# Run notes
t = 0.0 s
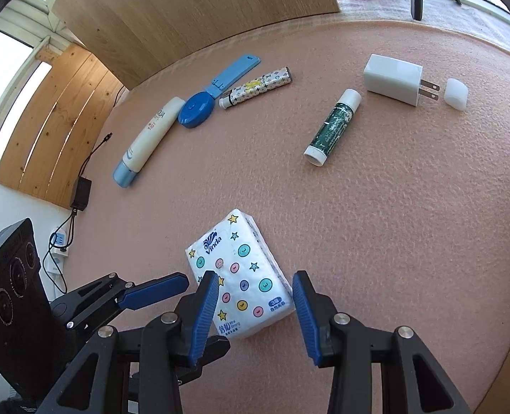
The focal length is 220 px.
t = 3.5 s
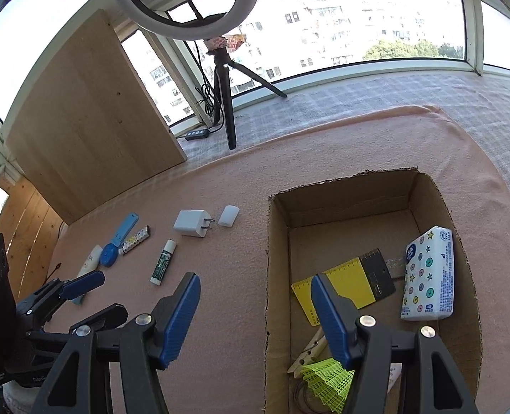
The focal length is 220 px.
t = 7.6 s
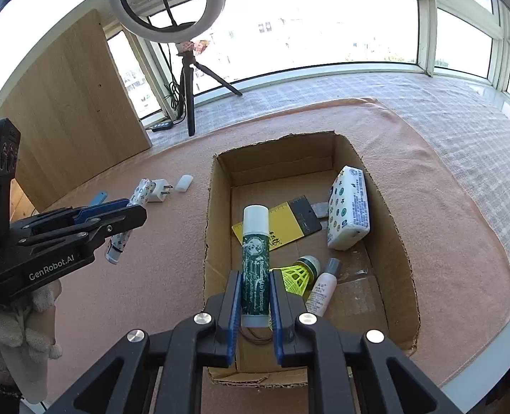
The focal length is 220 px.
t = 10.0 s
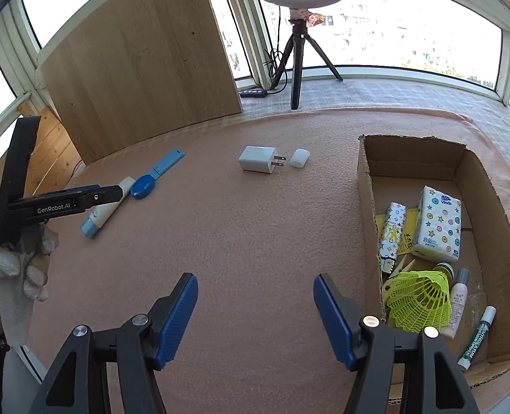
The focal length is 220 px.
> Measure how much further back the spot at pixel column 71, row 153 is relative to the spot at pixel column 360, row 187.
33.2 centimeters.
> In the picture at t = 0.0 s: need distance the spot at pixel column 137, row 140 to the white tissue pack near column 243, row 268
23.6 centimeters.
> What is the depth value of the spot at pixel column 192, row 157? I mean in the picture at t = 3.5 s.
45.6 centimeters.
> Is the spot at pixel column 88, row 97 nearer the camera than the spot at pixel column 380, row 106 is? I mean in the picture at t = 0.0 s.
No.
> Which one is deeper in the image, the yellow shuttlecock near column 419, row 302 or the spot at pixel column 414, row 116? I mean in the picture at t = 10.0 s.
The spot at pixel column 414, row 116.
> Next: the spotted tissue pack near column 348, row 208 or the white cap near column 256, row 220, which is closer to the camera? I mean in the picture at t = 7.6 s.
The white cap.
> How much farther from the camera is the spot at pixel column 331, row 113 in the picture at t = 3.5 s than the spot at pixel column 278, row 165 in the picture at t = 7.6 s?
8.4 centimeters.
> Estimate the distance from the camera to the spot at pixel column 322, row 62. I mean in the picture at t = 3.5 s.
45.3 centimeters.
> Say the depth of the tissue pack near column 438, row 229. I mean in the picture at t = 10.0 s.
16.3 centimeters.
